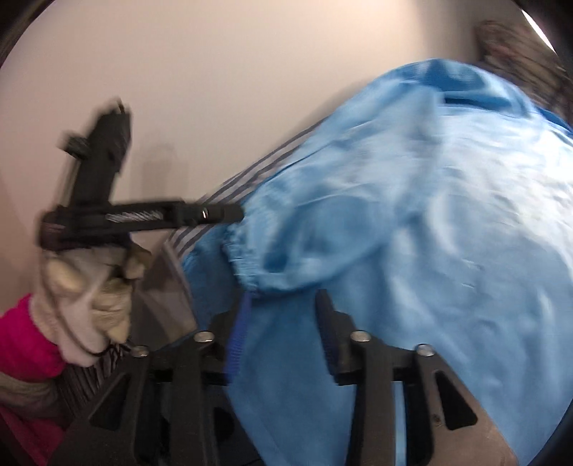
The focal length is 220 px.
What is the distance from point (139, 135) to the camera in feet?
0.723

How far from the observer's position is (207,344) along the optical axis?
0.074 meters

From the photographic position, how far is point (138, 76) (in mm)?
181

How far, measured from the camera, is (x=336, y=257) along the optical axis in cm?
13.4

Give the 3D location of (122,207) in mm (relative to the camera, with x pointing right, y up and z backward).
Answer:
(-89, 18, -101)

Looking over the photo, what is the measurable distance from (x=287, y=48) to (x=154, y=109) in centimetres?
21.5

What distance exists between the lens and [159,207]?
0.381ft

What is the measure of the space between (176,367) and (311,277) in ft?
0.304

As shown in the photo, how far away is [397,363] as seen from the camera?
63 millimetres

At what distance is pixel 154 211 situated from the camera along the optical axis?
4.52 inches

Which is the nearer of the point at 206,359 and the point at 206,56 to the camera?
the point at 206,359

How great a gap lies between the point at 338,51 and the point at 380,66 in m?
0.117

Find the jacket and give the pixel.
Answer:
[430,215]

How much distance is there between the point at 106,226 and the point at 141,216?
23 millimetres

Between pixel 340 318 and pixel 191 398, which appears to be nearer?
pixel 191 398

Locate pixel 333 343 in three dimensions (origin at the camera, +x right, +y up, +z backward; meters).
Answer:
(0.020, -0.041, -0.078)

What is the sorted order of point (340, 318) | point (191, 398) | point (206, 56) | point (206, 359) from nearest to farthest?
point (191, 398) < point (206, 359) < point (340, 318) < point (206, 56)

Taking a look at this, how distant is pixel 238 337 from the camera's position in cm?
8.5
